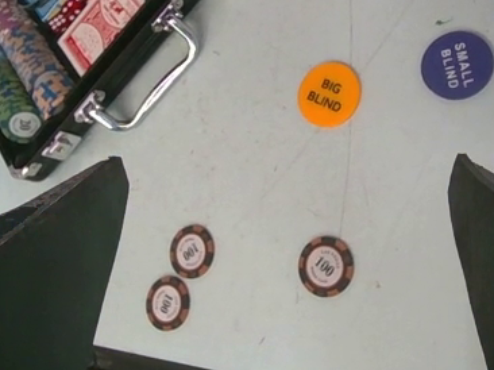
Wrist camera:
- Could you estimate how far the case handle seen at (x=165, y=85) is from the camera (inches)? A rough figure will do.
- approx. 20 in
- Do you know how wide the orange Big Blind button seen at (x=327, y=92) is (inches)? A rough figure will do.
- approx. 2 in
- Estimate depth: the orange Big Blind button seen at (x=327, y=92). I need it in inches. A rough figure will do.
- approx. 17 in
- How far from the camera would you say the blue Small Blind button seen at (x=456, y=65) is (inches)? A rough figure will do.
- approx. 15 in
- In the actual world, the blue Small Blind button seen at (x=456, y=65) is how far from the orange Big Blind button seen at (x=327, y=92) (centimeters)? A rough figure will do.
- approx. 9 cm
